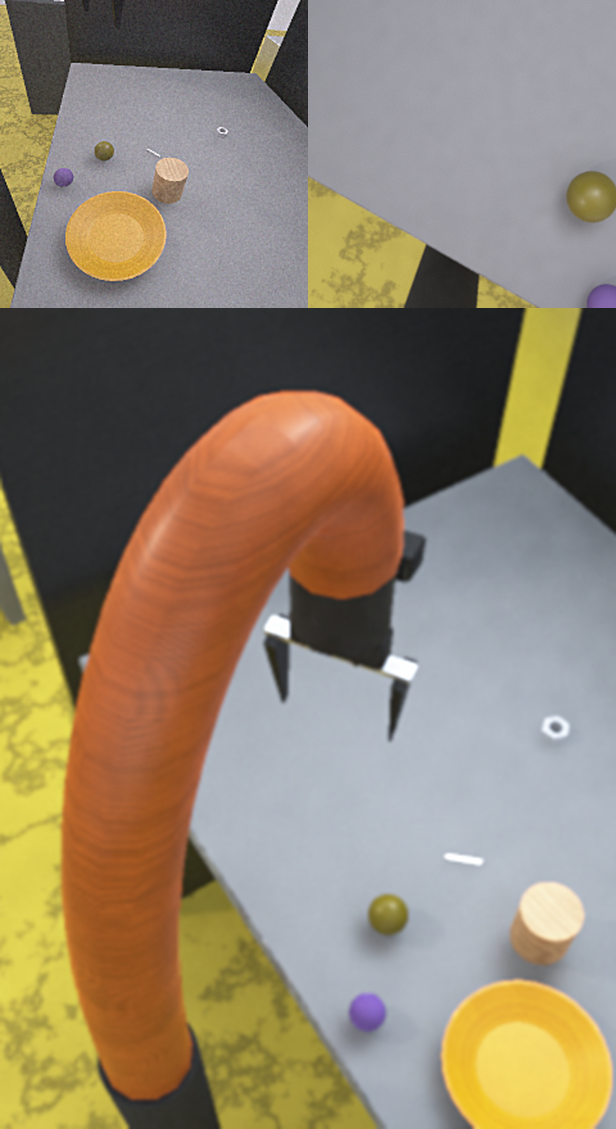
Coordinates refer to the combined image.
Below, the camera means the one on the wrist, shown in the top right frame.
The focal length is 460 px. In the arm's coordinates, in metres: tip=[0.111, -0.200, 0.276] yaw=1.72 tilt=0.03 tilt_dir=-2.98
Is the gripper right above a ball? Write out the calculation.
Ball: pixel (592, 197)
Where the gripper would land: (486, 129)
Gap right in the image: about 0.077 m
Gap up in the image: about -0.044 m
Image right, in the arm's axes = (cos(yaw), sin(yaw)) = (cos(1.72), sin(1.72)) = (-0.149, 0.989)
Image up, in the arm's axes = (-sin(yaw), cos(yaw)) = (-0.989, -0.149)
Move = gap right * image right + gap up * image up = 0.077 * (-0.149, 0.989) + (-0.044) * (-0.989, -0.149) = (0.032, 0.083) m
Target = tip + move = (0.111, -0.200) + (0.032, 0.083) = (0.143, -0.117) m
Length of the move = sqrt(0.032^2 + 0.083^2) = 0.089 m
Lined up (within 0.02 m)? 0.089 >= 0.02, so no
